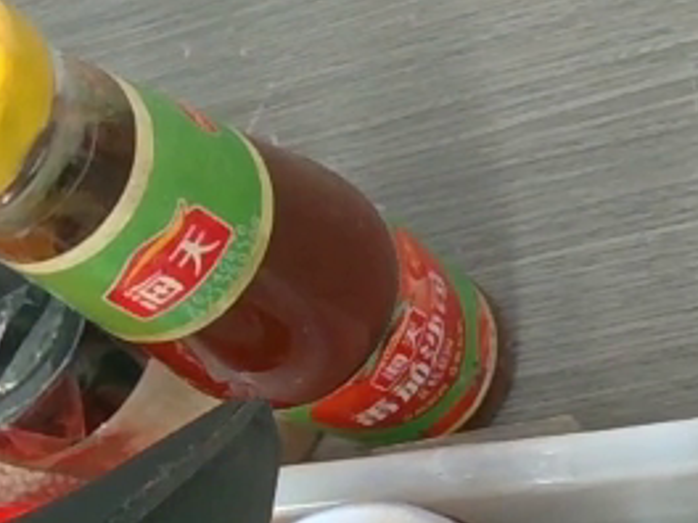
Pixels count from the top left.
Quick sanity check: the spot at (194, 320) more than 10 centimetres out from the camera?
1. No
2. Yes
2.
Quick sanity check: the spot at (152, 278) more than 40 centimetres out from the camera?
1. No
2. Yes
1.
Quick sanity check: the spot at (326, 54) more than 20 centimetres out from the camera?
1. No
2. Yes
2.
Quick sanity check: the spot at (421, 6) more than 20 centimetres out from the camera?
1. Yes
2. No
1.
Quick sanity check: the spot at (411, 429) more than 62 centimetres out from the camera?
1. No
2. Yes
1.
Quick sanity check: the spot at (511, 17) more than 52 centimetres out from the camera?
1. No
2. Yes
1.
